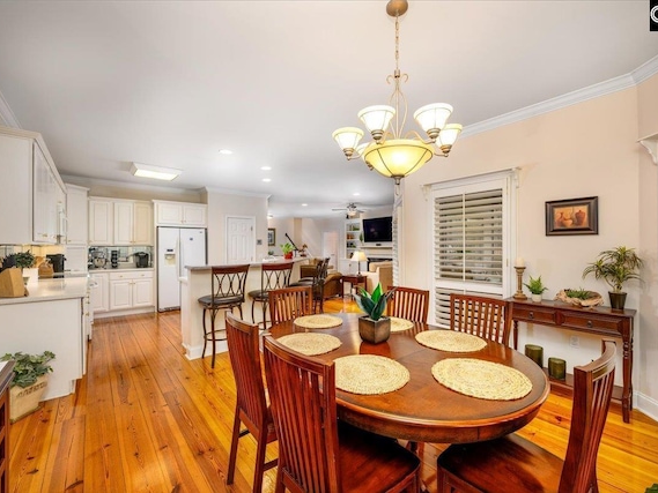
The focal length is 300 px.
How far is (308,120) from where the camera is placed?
3.11 metres

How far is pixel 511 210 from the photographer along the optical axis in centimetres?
304

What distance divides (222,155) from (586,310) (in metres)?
4.38

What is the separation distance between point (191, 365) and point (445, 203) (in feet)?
11.4

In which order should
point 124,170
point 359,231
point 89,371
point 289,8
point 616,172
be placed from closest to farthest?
1. point 289,8
2. point 616,172
3. point 89,371
4. point 124,170
5. point 359,231

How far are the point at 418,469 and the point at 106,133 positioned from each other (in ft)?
14.0

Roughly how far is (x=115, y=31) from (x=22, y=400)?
277 cm

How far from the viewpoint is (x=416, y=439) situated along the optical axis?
103 centimetres

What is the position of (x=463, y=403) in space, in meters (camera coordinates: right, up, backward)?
(0.50, -0.58, -1.11)

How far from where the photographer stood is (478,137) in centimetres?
329

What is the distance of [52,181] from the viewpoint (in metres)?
3.65

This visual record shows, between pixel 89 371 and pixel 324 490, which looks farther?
pixel 89 371

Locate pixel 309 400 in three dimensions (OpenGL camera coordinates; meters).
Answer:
(-0.06, -0.51, -1.02)

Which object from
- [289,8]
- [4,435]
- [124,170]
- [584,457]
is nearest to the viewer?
[584,457]

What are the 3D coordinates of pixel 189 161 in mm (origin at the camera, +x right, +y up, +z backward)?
(-2046, 1256, -4554)

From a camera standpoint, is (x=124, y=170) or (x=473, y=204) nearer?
(x=473, y=204)

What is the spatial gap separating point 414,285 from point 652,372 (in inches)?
87.4

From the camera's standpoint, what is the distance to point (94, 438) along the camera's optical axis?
7.20 feet

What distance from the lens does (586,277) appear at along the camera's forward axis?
2.58 m

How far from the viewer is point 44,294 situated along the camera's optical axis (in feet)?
9.05

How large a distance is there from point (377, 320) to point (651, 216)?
2.30 meters

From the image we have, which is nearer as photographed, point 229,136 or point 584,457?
point 584,457

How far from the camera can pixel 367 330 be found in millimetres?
1783
